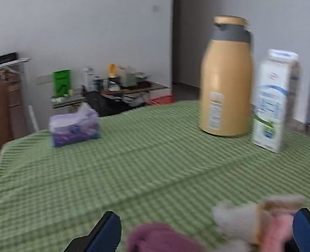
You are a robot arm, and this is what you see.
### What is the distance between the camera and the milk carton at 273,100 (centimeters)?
Roughly 48.8 centimeters.

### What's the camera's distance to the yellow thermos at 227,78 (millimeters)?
I'd estimate 570 millimeters.

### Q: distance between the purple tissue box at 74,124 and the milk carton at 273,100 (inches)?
approx 19.4 inches

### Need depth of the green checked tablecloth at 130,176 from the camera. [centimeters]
Roughly 46.2 centimeters from the viewpoint.

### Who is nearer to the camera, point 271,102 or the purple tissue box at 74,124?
Should be point 271,102.

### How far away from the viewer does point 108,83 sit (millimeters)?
2489 millimeters or so.

